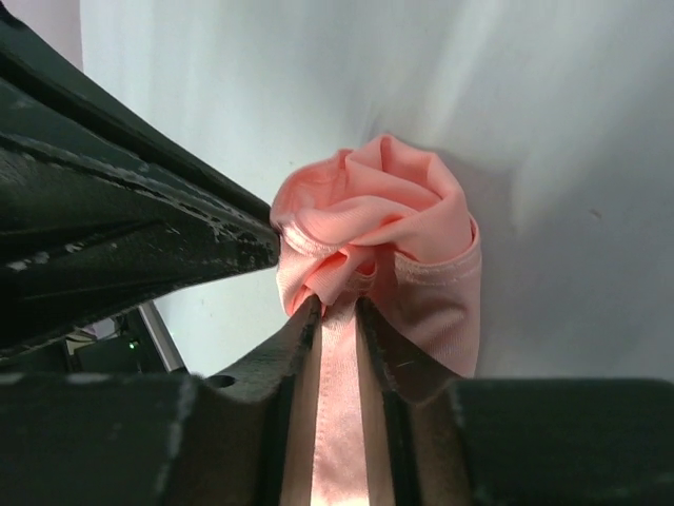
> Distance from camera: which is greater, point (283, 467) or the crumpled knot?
The crumpled knot, I'd say.
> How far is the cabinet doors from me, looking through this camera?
I can't see the cabinet doors here.
